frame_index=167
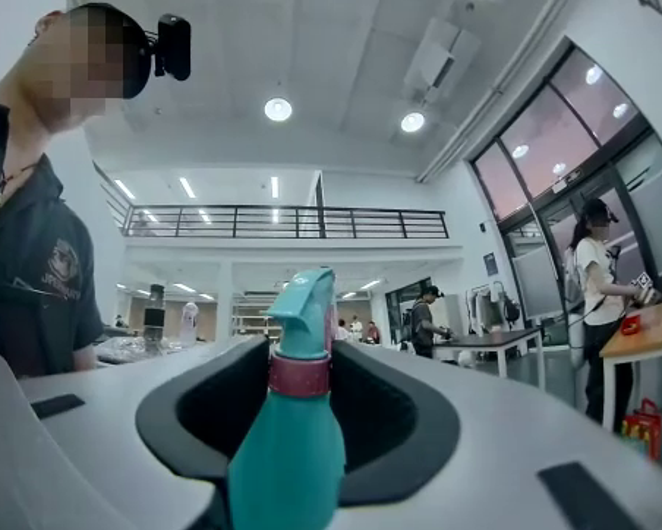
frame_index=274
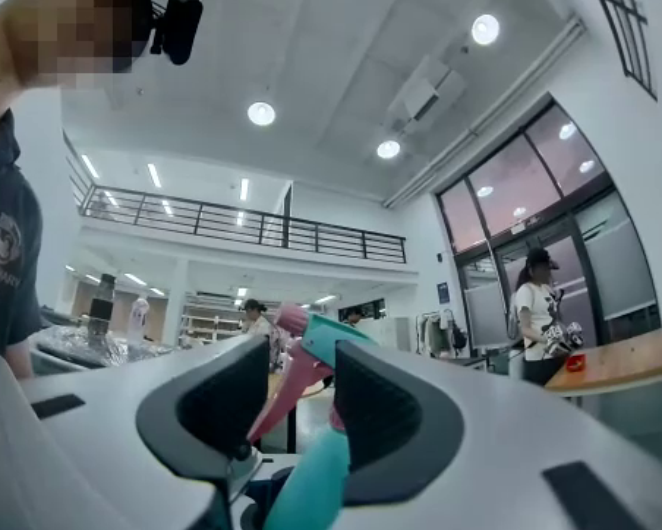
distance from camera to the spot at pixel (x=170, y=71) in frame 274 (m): 2.3
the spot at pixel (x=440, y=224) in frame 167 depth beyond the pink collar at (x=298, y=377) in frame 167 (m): 4.7
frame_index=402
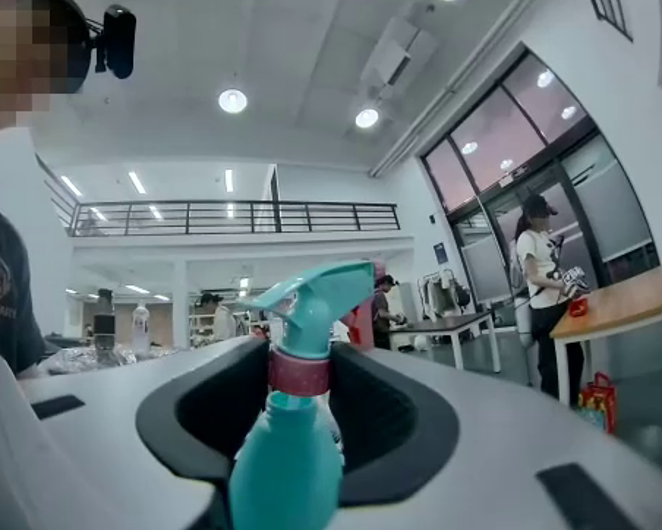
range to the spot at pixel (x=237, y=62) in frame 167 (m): 2.8
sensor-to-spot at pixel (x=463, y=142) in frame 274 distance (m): 3.6
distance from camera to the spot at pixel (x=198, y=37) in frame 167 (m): 2.1
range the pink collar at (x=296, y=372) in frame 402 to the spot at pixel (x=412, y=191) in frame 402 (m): 5.4
